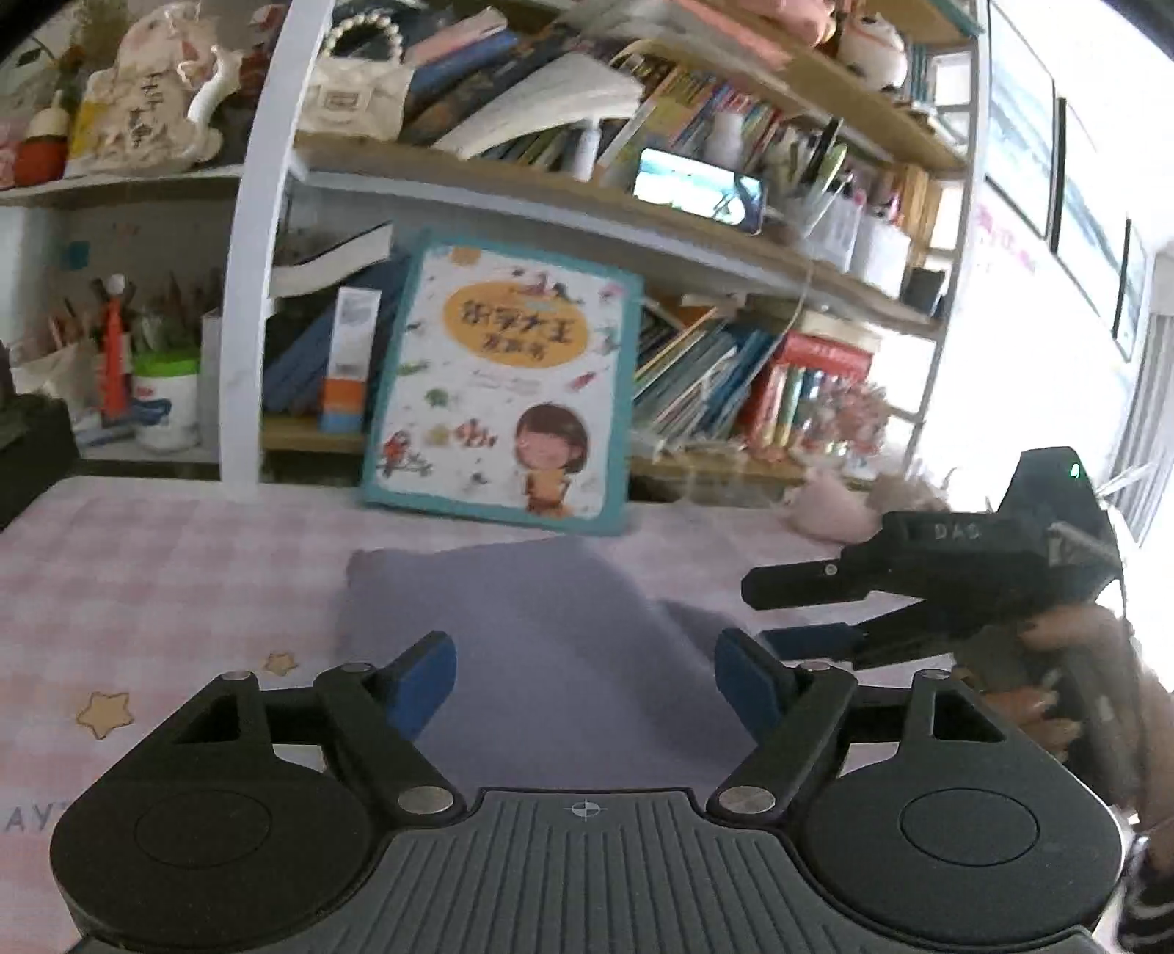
If I tell you to grab whichever is farther left in the image, which do you take, the picture book or the pink plush toy?
A: the pink plush toy
B: the picture book
B
If the image were rotated 180 degrees in its own plane, which side of the pink plush toy would the picture book be on, left or right?
A: right
B: left
A
